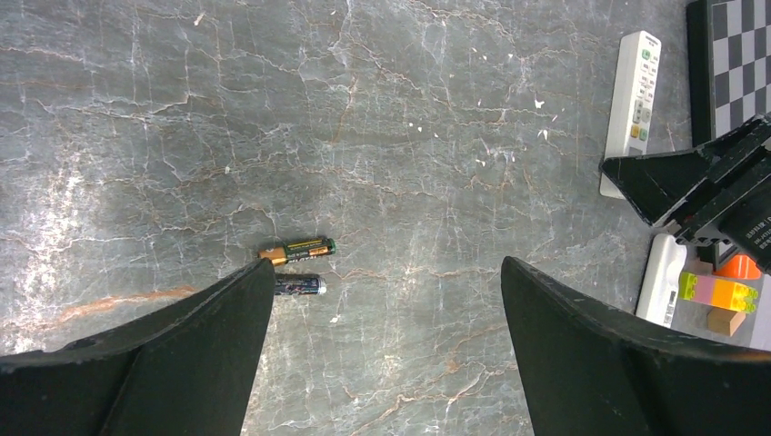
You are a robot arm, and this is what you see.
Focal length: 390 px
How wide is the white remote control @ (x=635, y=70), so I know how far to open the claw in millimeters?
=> 36 mm
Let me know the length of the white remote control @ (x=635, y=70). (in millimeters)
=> 115 mm
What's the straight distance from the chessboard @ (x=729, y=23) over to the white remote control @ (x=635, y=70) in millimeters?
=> 186 mm
